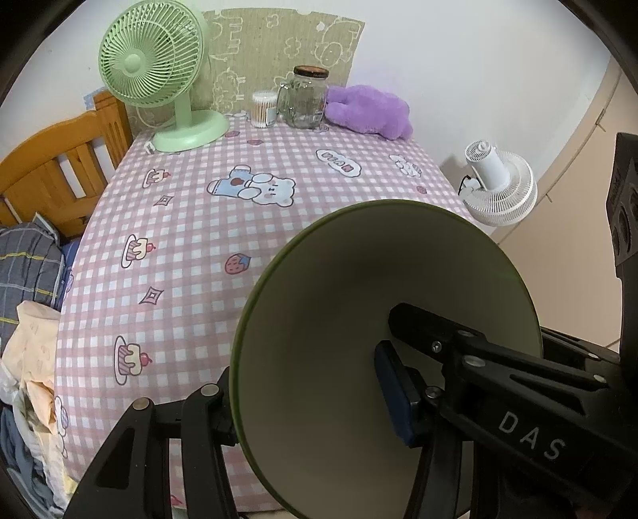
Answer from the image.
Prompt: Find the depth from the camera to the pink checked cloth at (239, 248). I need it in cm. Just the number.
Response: 28.6

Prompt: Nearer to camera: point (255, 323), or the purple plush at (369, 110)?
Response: point (255, 323)

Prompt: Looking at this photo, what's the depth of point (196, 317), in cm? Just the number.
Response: 23.4

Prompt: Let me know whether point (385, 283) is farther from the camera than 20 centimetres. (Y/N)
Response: N.

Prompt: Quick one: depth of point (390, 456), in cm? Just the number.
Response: 9.8

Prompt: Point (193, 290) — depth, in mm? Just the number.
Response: 248

